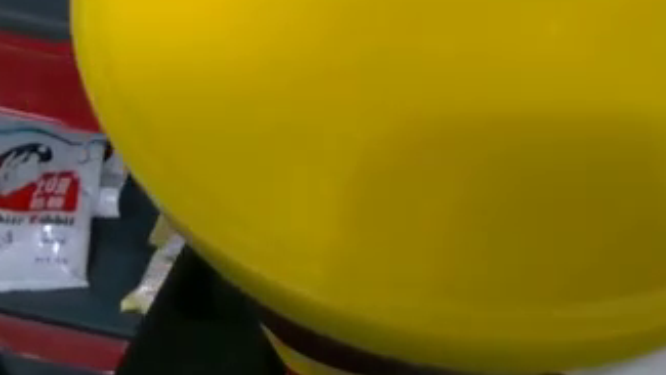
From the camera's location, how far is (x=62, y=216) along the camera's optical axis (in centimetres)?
66.2

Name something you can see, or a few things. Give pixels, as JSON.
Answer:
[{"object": "held canister", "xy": [480, 60]}]

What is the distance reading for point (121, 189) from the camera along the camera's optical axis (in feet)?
2.32

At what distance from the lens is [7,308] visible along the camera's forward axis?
65.0cm

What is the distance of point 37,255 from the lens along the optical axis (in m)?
0.65

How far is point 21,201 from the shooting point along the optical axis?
66.4 centimetres

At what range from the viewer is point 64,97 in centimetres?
30.2

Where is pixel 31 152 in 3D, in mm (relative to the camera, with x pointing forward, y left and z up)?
(681, 302, 35)

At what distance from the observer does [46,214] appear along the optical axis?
66.1cm

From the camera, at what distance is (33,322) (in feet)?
2.12
